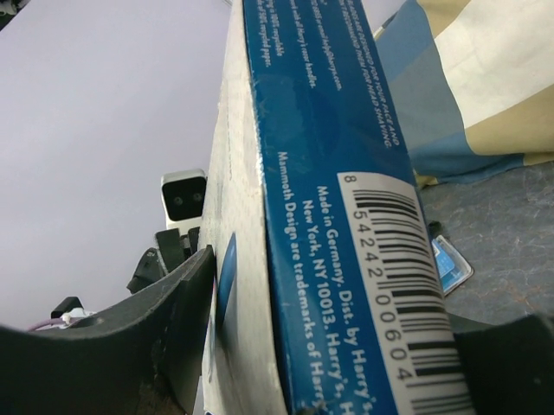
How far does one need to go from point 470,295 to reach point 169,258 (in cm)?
37.3

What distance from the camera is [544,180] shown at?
43.5 centimetres

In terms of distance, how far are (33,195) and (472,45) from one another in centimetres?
85.5

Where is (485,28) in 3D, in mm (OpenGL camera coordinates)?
(251, 215, -401)

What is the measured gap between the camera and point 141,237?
782mm

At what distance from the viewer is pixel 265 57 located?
0.265ft

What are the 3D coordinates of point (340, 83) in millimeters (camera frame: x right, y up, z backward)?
(15, 29, -77)

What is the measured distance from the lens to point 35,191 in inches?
28.85

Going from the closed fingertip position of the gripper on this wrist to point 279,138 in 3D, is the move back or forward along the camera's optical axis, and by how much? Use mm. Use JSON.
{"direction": "back", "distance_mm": 78}

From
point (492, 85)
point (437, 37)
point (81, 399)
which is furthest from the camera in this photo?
point (437, 37)

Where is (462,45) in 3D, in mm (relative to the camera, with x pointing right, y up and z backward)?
(243, 212, -435)

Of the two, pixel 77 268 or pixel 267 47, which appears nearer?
pixel 267 47

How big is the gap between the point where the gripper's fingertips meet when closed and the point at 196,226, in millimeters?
177

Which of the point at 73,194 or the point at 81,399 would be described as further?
the point at 73,194

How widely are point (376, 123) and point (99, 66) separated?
888 millimetres

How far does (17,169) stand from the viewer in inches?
28.60

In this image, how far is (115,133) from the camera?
782 millimetres

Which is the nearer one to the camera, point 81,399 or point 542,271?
point 81,399

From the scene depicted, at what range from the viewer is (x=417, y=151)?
1.776 feet

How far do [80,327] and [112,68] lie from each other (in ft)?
2.864

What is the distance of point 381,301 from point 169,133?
2.718 feet

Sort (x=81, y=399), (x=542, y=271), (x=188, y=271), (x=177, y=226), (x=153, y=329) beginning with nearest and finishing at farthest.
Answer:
(x=81, y=399), (x=153, y=329), (x=188, y=271), (x=177, y=226), (x=542, y=271)

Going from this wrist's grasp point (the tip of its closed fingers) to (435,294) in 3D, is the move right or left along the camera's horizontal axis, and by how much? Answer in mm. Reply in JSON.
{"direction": "right", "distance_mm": 30}

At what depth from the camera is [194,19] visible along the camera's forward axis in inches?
33.25

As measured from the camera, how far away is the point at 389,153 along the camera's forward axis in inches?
2.76

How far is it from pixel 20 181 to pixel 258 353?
2.832 feet

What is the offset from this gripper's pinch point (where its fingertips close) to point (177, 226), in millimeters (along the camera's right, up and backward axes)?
(-88, 4, -161)
